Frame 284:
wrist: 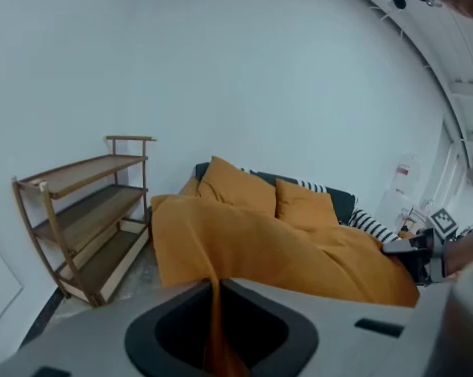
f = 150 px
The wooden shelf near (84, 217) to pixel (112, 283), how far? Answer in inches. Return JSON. {"answer_in": 14.6}
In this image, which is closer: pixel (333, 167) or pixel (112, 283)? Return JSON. {"answer": "pixel (112, 283)"}
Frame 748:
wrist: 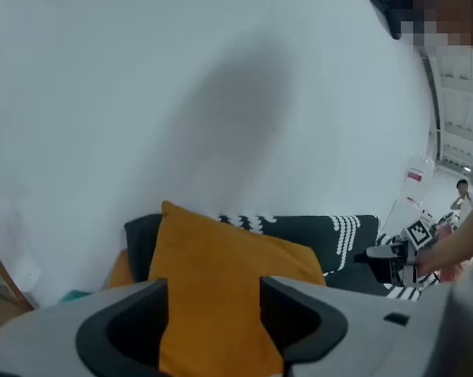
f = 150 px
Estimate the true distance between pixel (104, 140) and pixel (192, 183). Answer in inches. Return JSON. {"answer_in": 9.4}
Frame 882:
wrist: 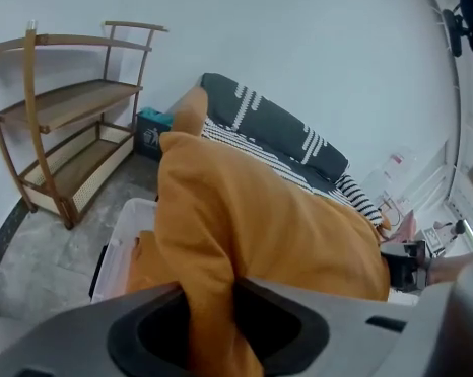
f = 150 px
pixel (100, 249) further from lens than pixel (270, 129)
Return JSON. {"answer": false}
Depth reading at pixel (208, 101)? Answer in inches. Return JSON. {"answer_in": 34.1}
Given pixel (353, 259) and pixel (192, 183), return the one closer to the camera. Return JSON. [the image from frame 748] {"answer": "pixel (192, 183)"}
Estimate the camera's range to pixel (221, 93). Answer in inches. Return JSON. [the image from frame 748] {"answer_in": 13.5}
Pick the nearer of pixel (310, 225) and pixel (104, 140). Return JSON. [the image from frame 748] {"answer": "pixel (104, 140)"}
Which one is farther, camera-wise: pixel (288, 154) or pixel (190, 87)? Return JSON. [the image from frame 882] {"answer": "pixel (288, 154)"}
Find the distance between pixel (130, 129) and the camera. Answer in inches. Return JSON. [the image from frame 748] {"answer_in": 11.2}
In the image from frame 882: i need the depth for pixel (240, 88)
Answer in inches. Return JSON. {"answer_in": 35.7}
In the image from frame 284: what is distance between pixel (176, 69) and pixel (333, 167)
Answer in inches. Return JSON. {"answer_in": 56.5}
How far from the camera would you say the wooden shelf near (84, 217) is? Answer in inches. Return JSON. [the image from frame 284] {"answer_in": 19.5}
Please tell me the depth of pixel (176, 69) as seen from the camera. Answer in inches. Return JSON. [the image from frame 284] {"answer_in": 33.4}
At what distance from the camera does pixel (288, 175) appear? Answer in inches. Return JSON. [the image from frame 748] {"answer_in": 20.1}
